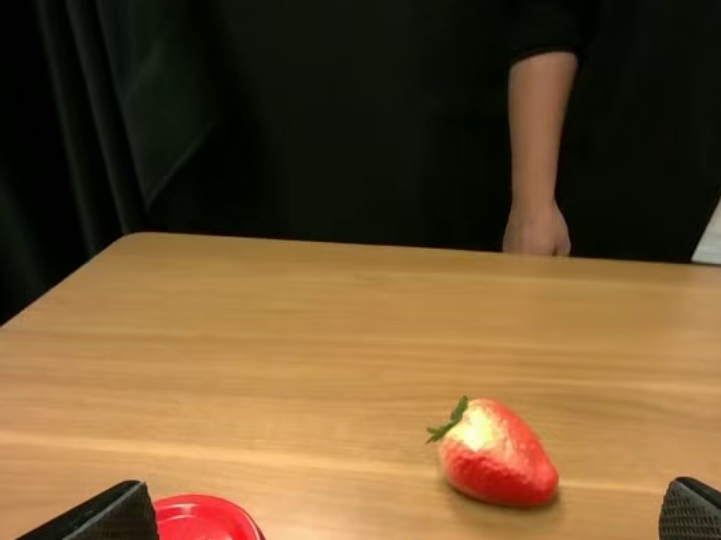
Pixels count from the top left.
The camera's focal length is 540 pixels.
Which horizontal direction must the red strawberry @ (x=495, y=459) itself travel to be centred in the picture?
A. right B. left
B.
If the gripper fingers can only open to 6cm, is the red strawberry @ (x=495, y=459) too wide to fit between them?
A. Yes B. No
A.
